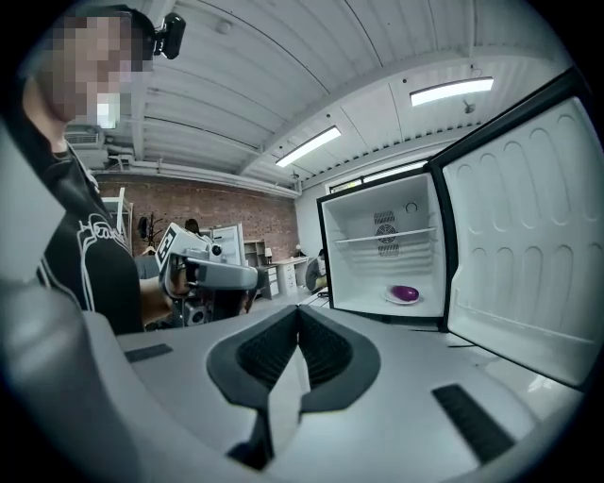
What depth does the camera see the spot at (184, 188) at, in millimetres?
2139 millimetres, roughly.
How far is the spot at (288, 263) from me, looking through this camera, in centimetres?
Estimated at 321.4 centimetres.
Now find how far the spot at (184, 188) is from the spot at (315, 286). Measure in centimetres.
324.4 centimetres
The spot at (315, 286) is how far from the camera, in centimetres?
It's roughly 291.7 centimetres from the lens.
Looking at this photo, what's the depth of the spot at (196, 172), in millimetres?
Around 2000 millimetres.
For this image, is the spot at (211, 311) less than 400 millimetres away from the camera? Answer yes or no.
Yes
